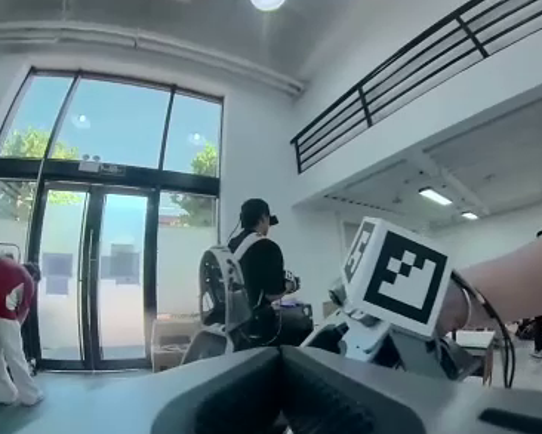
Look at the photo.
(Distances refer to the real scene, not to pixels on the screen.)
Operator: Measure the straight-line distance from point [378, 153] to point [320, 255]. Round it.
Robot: ~222 cm
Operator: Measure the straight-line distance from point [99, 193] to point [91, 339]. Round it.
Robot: ~212 cm
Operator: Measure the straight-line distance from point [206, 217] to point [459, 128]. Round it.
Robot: ~365 cm
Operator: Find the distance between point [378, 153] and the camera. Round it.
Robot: ~270 cm
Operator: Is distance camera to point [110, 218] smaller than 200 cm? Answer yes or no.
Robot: no
